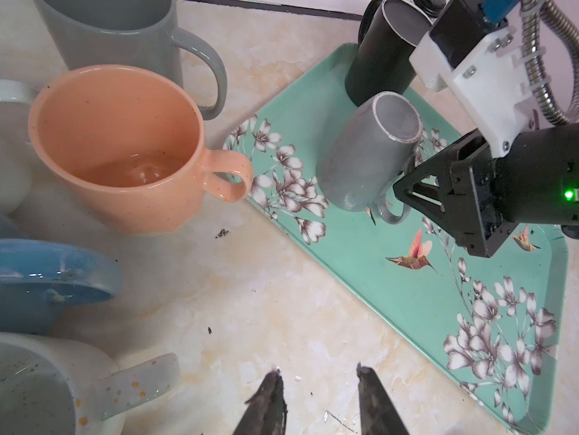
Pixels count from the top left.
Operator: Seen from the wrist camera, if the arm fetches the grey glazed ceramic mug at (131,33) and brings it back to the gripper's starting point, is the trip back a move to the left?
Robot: no
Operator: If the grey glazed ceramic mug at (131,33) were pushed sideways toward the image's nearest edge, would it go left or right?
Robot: left
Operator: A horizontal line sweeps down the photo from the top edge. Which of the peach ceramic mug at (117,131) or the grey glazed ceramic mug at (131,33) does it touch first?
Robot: the grey glazed ceramic mug
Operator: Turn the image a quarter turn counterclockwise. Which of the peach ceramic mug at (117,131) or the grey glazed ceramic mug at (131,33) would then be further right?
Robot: the peach ceramic mug
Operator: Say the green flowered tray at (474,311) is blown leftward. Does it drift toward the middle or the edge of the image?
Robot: the middle
